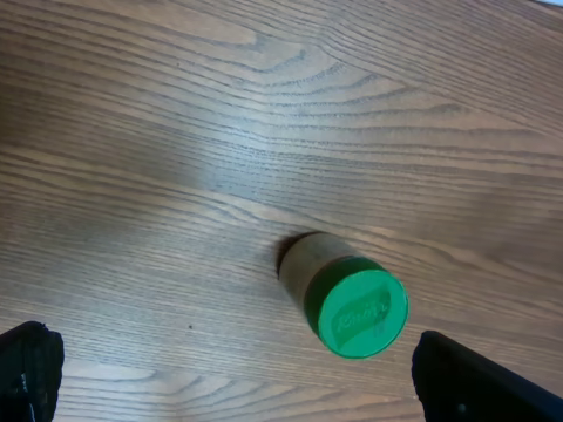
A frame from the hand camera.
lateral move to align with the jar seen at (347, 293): 7.4 cm right
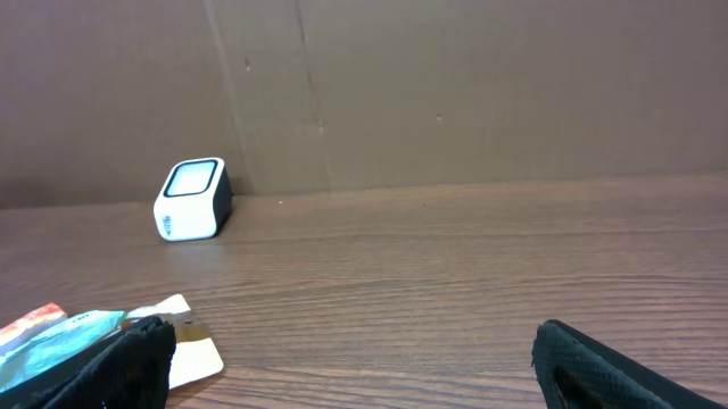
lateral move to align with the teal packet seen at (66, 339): 25.2 cm left
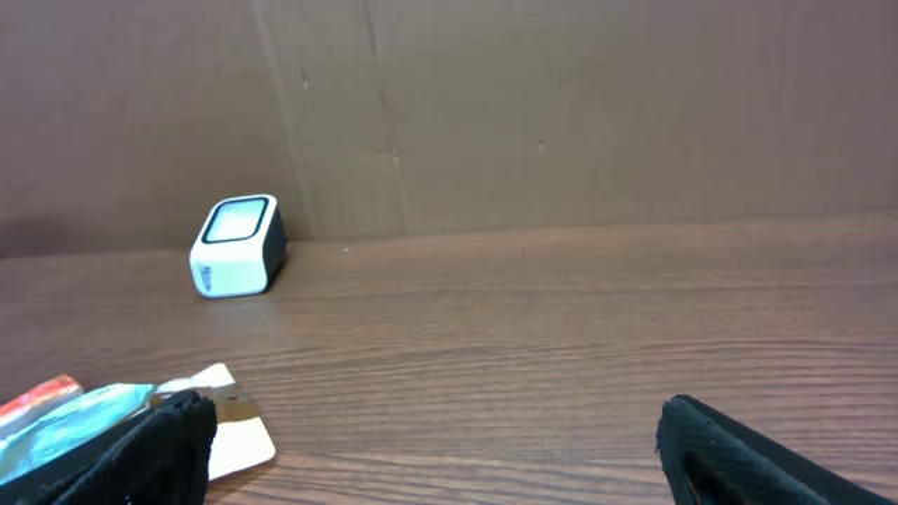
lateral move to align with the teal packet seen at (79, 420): 25.2 cm left
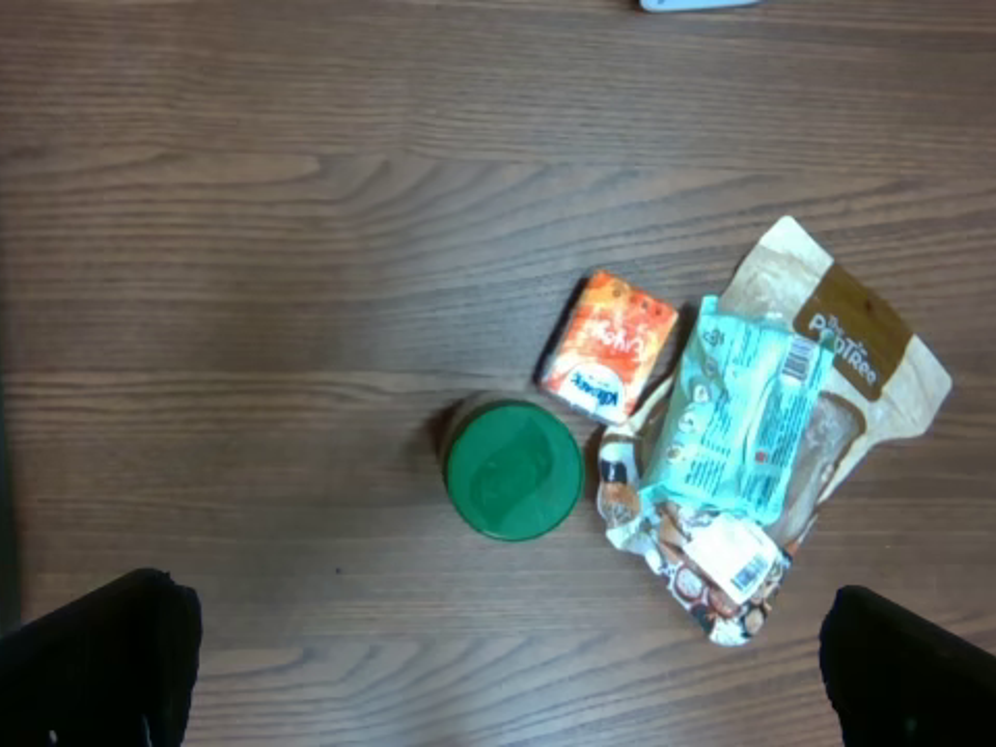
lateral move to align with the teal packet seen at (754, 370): 13.8 cm right
